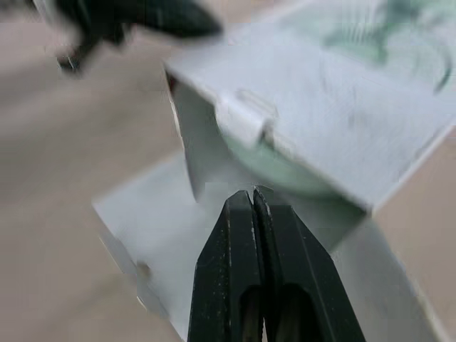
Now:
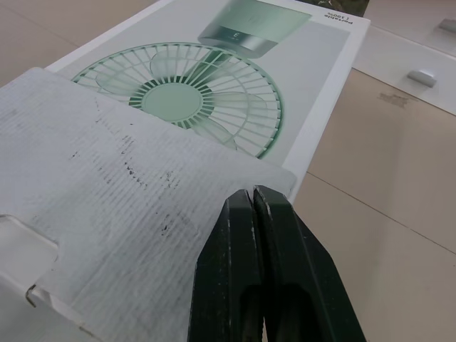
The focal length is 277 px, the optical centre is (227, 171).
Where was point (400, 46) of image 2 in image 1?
out of view
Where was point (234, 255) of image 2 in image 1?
on the gripper
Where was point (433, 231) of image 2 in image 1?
out of view
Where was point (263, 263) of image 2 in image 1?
on the gripper
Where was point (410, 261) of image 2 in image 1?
out of view
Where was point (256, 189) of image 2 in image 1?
on the gripper
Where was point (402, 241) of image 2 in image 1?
out of view
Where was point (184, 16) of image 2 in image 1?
out of view
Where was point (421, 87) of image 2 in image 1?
out of view
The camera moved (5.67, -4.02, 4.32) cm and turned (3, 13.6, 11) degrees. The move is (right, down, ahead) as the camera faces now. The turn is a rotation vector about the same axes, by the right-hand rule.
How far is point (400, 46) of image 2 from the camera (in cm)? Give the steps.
Same point in image 1: out of view, so can't triangulate
Depth ≈ 28.5 cm
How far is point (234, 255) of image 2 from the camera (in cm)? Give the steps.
Same point in image 1: it moves with the camera, so can't triangulate
Depth ≈ 6.5 cm
